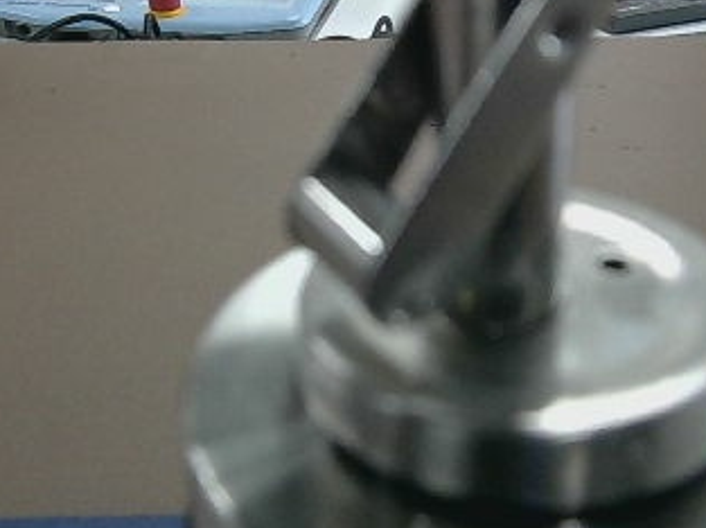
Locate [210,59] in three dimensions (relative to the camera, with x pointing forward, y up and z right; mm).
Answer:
(614, 121, -84)

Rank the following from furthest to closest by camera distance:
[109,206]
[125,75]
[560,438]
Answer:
[125,75] > [109,206] > [560,438]

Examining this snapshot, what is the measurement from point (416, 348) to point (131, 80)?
46.4cm

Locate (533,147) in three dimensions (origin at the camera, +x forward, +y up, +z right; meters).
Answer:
(0.147, 0.017, 0.026)

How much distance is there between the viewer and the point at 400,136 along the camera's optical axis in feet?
0.562

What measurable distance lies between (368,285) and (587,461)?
40 millimetres

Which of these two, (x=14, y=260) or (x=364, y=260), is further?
(x=14, y=260)

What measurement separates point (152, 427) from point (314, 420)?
18.6cm

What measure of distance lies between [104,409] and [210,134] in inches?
8.31

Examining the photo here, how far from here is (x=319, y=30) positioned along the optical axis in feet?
3.097

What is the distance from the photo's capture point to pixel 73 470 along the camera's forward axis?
0.323m

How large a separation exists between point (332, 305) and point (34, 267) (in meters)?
0.282

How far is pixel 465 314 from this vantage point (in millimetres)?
159

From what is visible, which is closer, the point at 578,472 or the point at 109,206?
the point at 578,472

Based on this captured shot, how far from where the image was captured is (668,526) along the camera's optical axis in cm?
14.9

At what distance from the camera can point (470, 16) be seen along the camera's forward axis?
14.4cm

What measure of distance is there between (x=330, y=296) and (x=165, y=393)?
196 mm

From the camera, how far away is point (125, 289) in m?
0.405

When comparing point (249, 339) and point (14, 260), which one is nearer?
point (249, 339)

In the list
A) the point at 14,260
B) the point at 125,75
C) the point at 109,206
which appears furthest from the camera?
the point at 125,75

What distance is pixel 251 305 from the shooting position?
0.192m

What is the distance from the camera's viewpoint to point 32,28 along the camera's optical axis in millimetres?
912

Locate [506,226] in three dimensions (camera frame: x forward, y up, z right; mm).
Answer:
(154, 6, 23)
